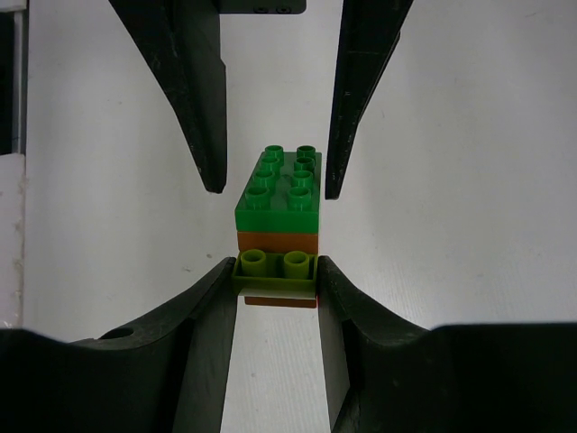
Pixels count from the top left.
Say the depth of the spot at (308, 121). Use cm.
41.3 centimetres
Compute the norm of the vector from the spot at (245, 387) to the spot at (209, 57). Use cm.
31.7 centimetres
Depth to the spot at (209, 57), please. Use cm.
13.5 centimetres
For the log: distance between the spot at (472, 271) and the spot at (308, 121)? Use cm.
24.3 centimetres
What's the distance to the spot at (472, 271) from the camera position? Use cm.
36.9 centimetres
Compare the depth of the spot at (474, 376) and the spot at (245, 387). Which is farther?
the spot at (245, 387)
